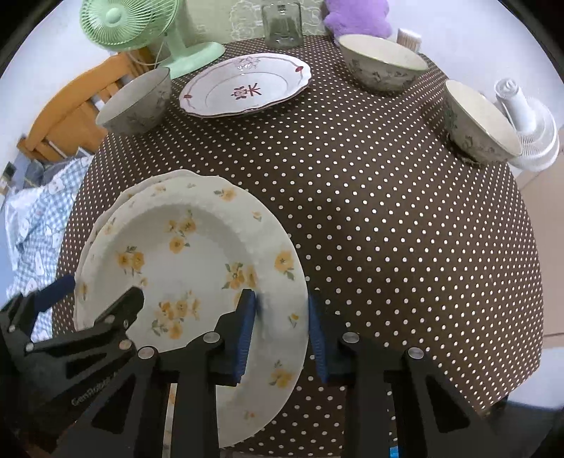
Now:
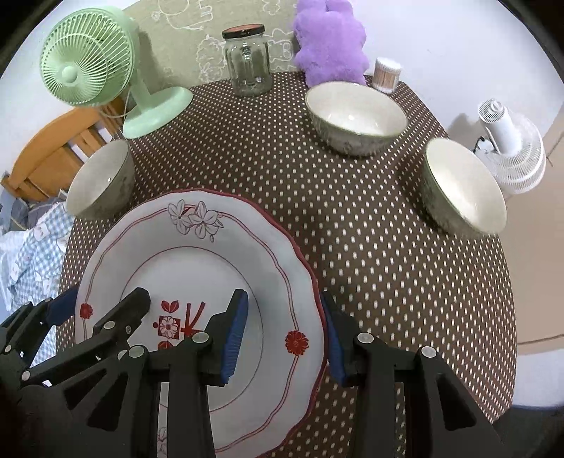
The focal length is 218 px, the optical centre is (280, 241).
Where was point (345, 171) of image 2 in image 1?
[374, 103]
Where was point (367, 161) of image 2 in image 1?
[393, 99]
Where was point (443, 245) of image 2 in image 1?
[468, 173]
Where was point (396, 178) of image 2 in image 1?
[420, 114]
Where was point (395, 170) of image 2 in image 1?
[419, 109]
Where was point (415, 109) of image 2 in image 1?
[435, 74]
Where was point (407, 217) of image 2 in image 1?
[429, 145]
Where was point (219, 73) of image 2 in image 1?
[251, 32]
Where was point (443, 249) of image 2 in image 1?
[469, 176]
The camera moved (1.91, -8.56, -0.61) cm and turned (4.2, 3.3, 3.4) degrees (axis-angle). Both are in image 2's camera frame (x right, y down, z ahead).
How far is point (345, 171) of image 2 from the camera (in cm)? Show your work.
Match in image 1: (374, 103)
Lens distortion: too large to triangulate
Depth ≈ 25.0 cm
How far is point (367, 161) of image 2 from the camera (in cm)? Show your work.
Match in image 1: (393, 99)
Lens distortion: too large to triangulate
Depth ≈ 25.5 cm
